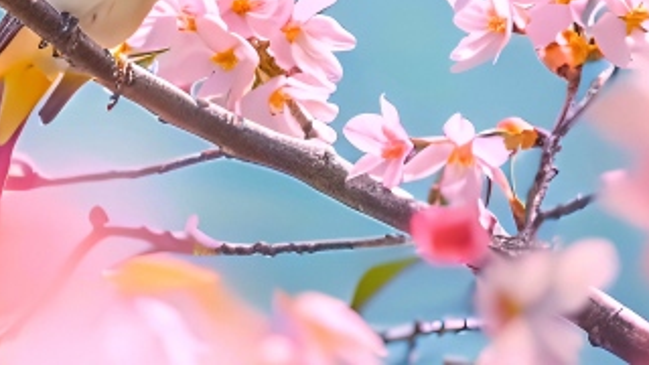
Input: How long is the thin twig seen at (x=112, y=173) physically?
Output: approximately 71 mm
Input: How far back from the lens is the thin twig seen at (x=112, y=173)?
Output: approximately 492 mm
